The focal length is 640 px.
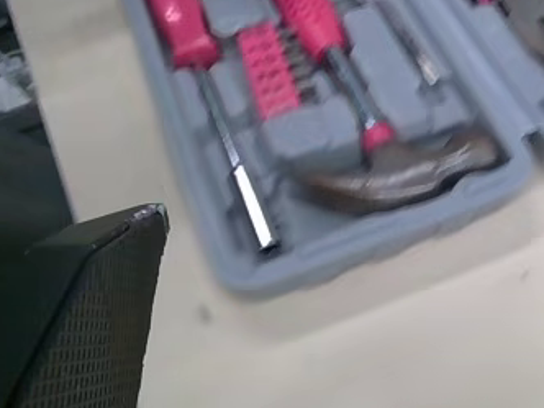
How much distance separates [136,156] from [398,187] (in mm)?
107

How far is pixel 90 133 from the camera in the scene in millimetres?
271

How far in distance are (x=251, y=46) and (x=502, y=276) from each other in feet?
0.436

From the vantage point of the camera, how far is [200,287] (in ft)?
0.766

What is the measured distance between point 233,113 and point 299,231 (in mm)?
54

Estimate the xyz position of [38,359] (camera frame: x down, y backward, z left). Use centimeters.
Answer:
(1.5, -6.4, 2.2)

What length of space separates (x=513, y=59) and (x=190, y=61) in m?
0.131

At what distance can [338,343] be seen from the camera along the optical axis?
21.9 cm

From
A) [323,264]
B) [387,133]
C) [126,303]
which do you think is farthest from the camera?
[387,133]

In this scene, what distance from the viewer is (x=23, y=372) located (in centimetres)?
6.2

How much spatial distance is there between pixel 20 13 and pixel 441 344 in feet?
0.797

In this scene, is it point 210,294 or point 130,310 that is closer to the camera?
point 130,310

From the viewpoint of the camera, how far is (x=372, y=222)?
219 mm

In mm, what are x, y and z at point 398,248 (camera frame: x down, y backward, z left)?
(16, -231, -46)

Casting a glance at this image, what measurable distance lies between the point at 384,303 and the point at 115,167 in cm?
11.8

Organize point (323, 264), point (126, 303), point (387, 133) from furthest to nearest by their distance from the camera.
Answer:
point (387, 133), point (323, 264), point (126, 303)

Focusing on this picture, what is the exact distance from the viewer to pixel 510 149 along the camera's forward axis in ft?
0.740

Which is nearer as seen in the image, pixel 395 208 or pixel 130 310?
pixel 130 310

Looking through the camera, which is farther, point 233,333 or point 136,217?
point 233,333

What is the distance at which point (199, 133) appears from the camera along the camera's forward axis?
251mm

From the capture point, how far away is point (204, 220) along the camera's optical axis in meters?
0.230

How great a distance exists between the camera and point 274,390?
21.4 centimetres

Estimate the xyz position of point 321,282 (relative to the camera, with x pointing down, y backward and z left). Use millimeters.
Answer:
(28, -229, -18)
